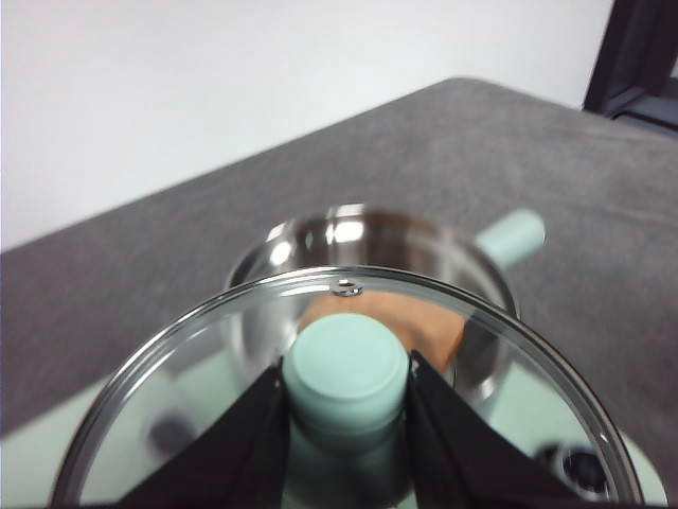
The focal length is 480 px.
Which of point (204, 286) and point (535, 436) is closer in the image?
point (535, 436)

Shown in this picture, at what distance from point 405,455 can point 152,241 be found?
47.0 centimetres

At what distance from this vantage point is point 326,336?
0.381ft

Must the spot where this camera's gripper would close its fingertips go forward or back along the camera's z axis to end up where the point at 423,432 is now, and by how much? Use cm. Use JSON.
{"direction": "back", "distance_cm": 3.3}

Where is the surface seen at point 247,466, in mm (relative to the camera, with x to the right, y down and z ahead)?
(-16, 34, 78)

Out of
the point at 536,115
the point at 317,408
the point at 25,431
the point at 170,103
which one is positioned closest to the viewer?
the point at 317,408

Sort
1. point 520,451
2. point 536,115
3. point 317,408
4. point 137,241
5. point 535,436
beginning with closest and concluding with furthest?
1. point 520,451
2. point 317,408
3. point 535,436
4. point 137,241
5. point 536,115

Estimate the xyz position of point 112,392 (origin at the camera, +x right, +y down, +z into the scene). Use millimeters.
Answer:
(-75, 44, 155)

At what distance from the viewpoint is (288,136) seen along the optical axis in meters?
0.701

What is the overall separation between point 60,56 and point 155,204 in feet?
0.584

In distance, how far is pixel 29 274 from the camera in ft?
1.580

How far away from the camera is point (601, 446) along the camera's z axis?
0.144 metres

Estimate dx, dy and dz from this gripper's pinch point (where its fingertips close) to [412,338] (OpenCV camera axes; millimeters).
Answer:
(25, 4, 70)

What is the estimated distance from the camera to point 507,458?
0.247 ft

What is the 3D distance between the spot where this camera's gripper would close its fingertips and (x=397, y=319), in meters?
0.072

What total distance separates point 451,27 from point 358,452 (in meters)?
0.862

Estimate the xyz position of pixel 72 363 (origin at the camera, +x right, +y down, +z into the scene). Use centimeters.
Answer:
(-22.4, 8.8, 39.5)

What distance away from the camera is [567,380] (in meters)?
0.161

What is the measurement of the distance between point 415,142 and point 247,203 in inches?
10.60

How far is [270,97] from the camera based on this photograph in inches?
25.62

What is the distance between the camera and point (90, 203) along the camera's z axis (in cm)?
55.4

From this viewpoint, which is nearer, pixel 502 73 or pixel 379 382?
pixel 379 382

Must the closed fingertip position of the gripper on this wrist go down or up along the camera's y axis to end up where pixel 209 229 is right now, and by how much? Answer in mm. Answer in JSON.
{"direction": "up", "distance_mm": 58}

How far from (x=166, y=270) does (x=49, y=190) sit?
0.540 feet

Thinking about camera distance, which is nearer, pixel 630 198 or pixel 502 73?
pixel 630 198

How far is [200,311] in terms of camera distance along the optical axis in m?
0.179

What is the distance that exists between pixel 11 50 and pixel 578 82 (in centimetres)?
126.6
